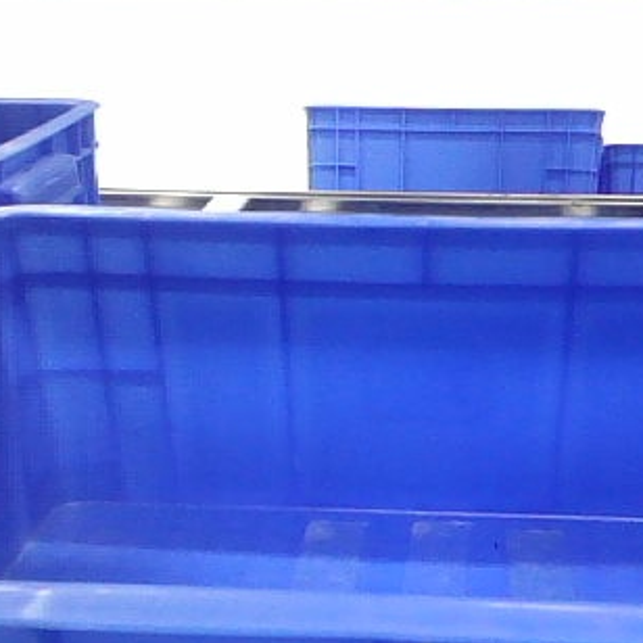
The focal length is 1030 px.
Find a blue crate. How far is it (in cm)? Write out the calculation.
Location: (360, 147)
Endpoints: (309, 148), (599, 152)
Apparent size = sqrt((599 - 309)^2 + (152 - 148)^2) = 290 px
Actual size ≈ 42.4 cm
Distance = focal length * actual size / apparent size = 1030 * 42.4 / 290 = 150.6 cm
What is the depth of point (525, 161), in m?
1.510
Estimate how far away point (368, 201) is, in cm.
115.2
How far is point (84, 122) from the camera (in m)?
0.763
